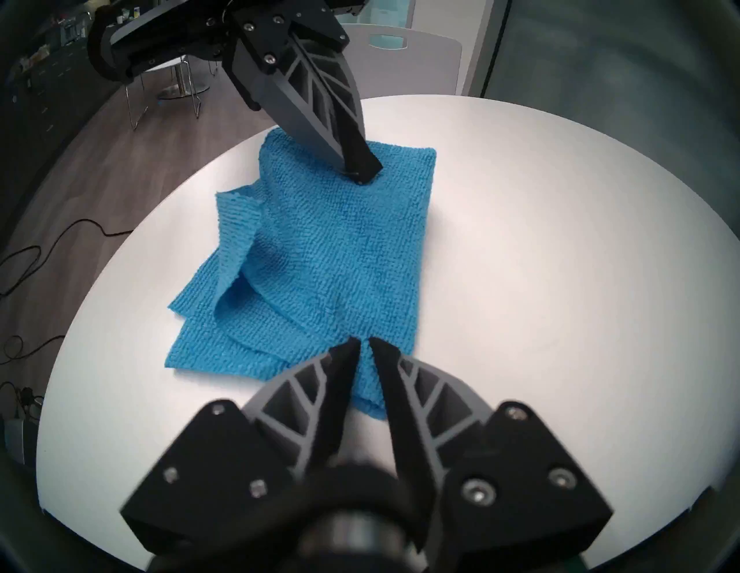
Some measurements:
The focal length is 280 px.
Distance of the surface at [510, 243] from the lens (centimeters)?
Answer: Approximately 18.3 cm
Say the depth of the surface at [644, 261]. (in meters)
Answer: Approximately 0.192 m
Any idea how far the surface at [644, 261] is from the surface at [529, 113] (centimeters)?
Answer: Approximately 34.6 cm
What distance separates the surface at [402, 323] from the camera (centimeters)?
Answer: Approximately 12.9 cm
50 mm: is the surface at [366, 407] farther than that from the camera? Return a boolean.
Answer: True
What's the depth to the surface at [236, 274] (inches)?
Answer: Approximately 4.5 in
